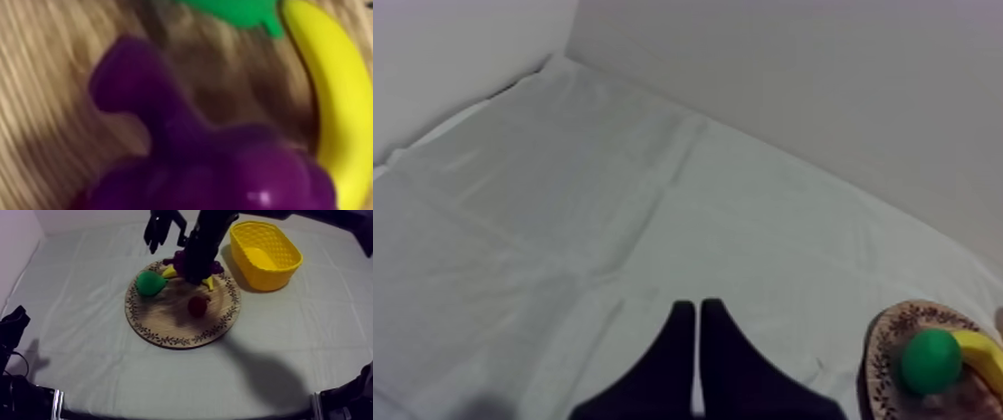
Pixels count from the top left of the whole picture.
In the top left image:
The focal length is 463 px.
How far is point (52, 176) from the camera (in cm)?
22.5
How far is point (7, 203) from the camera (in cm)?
21.8
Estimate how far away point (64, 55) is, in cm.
22.0
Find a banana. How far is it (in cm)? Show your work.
Location: (343, 110)
Edge pixels: (316, 6), (365, 202)
Size in the image = sqrt((365 - 316)**2 + (202 - 6)**2) = 202 px
Physical size ~ 10.6 cm
Depth = focal length * physical size / size in the image = 463 * 10.6 / 202 = 24.3 cm
